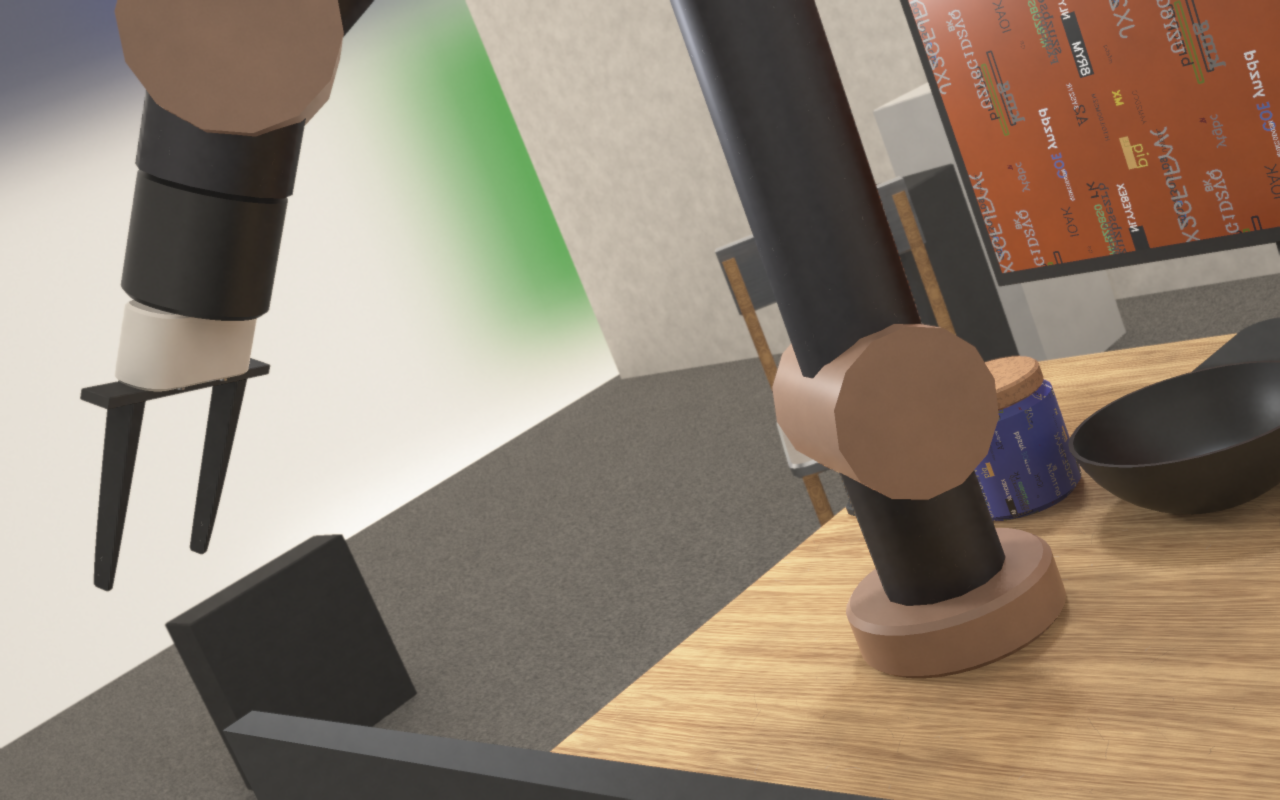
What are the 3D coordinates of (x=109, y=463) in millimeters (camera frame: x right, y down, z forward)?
(-260, 31, 678)

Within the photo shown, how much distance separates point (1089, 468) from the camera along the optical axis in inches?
34.19

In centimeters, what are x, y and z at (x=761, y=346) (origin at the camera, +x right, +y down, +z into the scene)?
(26.0, -11.4, 296.3)

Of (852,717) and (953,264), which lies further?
(953,264)

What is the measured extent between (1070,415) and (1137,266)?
3607 mm

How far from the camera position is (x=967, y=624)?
2.556 ft

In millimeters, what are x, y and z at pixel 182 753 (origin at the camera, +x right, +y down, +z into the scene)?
(-1288, 995, 3904)

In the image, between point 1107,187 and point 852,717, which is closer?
point 852,717

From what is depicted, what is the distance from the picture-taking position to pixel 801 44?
2.435ft

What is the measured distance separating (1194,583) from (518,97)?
5685mm

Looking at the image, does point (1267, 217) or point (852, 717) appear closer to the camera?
point (852, 717)

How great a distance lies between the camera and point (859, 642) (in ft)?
2.74

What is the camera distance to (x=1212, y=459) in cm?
80.7

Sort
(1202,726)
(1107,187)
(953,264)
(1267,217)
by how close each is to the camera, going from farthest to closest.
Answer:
(953,264)
(1107,187)
(1267,217)
(1202,726)

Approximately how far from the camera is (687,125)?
5.58m

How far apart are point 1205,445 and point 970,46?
385mm

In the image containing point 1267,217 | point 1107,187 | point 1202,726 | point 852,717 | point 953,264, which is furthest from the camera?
point 953,264

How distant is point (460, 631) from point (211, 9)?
3.47 meters

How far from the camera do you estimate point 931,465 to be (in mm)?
771

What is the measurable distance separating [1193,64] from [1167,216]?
12.0 cm

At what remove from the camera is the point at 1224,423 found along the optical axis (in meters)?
0.93

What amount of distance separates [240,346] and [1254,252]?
13.312ft

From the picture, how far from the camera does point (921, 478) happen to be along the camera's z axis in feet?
2.53
